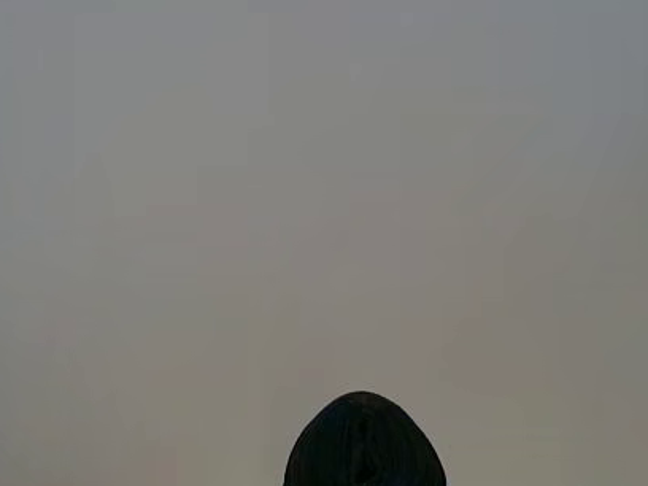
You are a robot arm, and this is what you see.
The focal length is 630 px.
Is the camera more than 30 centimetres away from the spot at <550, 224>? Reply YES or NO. YES
